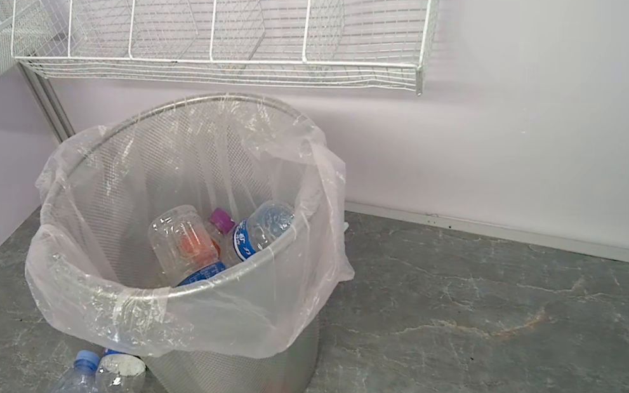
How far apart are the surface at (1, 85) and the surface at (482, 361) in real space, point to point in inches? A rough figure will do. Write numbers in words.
Thirty-six inches.

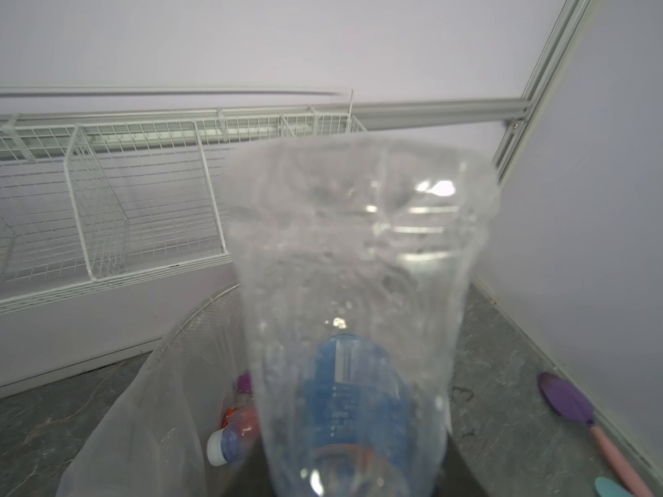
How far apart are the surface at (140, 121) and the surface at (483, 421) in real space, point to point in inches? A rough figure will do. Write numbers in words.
Twenty-seven inches.

